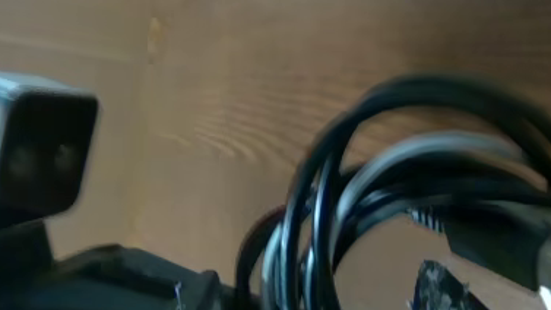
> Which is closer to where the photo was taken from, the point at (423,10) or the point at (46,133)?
the point at (46,133)
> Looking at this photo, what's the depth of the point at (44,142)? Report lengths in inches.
5.7 inches
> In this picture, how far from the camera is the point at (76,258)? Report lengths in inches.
6.8 inches
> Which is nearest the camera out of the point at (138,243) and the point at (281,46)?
the point at (281,46)
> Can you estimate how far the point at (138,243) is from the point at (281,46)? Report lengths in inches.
22.1 inches
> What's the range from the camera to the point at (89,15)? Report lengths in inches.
34.1 inches
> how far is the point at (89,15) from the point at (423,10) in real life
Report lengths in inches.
28.8 inches
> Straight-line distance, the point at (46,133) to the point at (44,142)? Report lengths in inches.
0.1 inches
